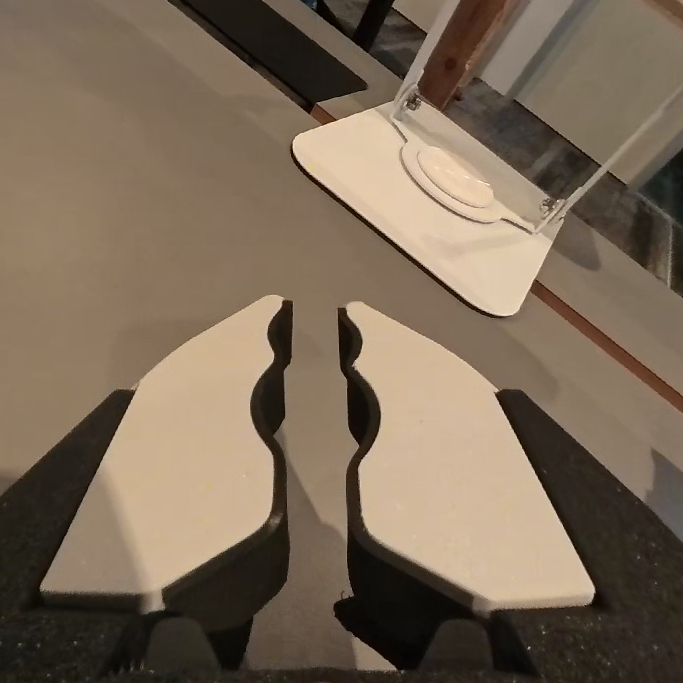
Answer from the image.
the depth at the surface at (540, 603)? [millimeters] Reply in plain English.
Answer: The estimated depth of the surface at (540, 603) from the camera is 63 millimeters.
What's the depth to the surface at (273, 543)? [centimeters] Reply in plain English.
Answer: In this image, the depth of the surface at (273, 543) is roughly 6.9 centimeters.
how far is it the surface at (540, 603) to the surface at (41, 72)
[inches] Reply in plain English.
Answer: distance from the surface at (540, 603) to the surface at (41, 72) is roughly 11.9 inches
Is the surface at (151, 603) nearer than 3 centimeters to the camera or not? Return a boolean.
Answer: false
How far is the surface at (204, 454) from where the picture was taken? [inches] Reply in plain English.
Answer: In camera coordinates, the surface at (204, 454) has a depth of 3.2 inches.
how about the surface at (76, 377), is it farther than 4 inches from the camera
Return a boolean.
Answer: true
